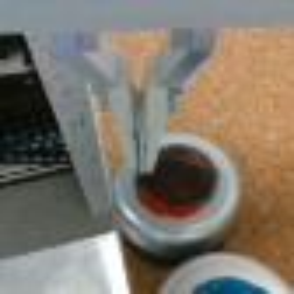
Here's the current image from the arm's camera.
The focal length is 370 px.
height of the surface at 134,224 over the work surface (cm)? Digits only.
3.5

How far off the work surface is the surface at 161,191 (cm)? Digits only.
4.1

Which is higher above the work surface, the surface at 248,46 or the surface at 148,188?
surface at 148,188

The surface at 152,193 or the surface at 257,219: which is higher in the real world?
surface at 152,193

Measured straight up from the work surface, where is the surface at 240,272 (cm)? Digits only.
3.8

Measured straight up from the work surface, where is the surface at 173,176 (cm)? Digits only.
4.1

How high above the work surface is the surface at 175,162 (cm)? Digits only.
4.1

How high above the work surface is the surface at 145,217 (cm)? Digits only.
3.8

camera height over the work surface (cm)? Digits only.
20.0

